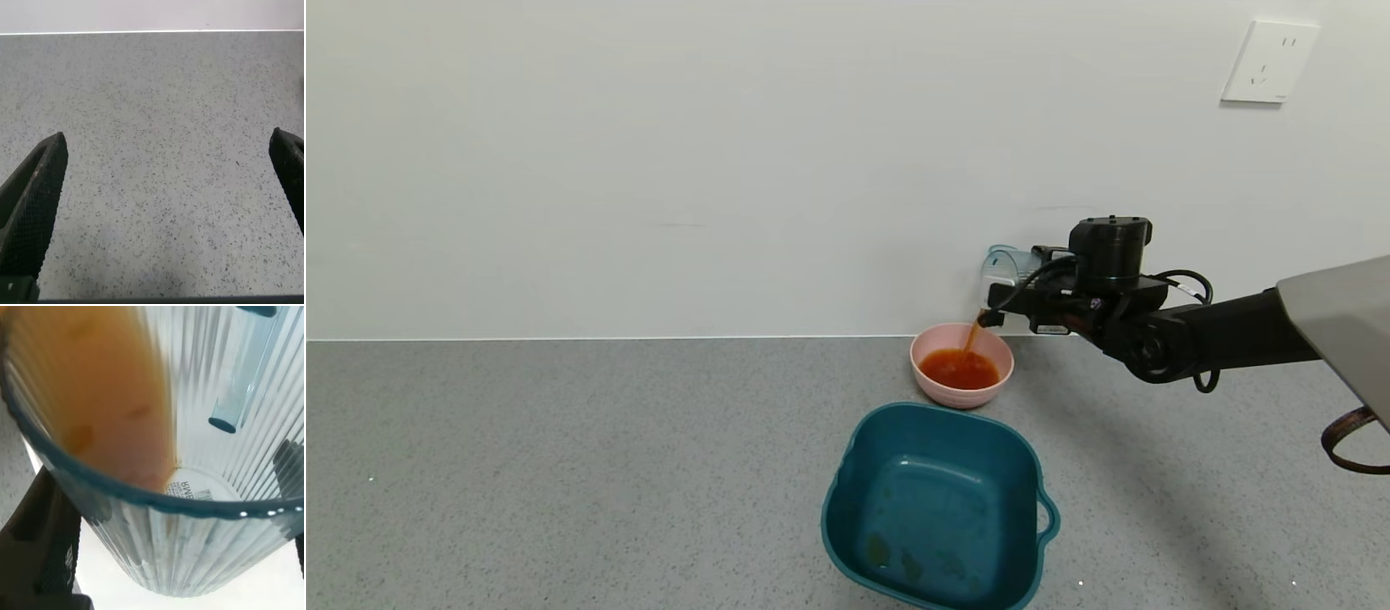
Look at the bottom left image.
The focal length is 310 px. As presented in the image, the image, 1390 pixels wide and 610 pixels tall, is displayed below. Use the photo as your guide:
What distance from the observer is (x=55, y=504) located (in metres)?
0.088

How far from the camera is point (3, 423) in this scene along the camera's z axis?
0.228 m

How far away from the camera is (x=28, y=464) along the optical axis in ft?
0.851

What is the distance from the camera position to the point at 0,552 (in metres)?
0.074

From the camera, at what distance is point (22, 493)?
258 mm

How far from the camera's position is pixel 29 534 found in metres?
0.081
